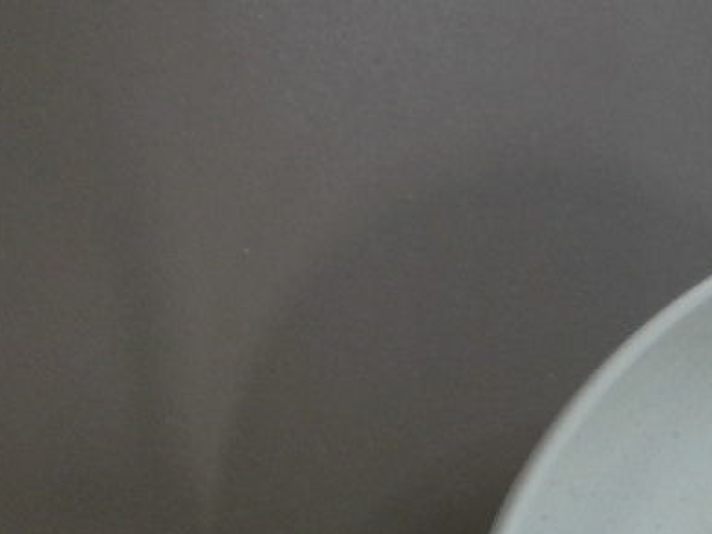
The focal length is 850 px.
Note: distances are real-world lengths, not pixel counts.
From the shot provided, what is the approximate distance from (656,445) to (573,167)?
0.083m

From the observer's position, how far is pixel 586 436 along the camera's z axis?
17.6 cm

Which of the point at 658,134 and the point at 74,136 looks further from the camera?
the point at 658,134

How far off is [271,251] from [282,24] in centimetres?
5.7

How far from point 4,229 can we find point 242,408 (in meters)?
0.064

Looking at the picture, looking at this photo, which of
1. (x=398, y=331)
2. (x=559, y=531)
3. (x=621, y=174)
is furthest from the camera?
(x=621, y=174)

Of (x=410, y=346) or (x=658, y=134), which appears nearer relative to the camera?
(x=410, y=346)

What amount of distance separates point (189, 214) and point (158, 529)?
0.071 meters

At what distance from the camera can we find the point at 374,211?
21.3 cm

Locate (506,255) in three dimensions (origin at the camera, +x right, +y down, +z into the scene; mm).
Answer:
(39, -3, 222)

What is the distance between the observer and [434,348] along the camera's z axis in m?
0.211

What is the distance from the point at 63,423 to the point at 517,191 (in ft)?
0.414

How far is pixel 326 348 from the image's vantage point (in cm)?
20.2

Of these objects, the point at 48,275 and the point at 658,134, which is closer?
the point at 48,275

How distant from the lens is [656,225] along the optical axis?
0.239 meters

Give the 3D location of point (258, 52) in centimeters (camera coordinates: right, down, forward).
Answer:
(-2.3, -5.2, 21.2)

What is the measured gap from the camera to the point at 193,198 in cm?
20.0

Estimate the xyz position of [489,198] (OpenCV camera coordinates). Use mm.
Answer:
(35, -18, 224)

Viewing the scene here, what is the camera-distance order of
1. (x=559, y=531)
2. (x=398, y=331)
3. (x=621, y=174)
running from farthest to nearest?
(x=621, y=174) > (x=398, y=331) > (x=559, y=531)

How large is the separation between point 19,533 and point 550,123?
16.6 cm

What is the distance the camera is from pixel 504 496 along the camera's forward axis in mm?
207

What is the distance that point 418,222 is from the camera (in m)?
0.216

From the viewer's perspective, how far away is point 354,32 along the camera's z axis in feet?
0.725
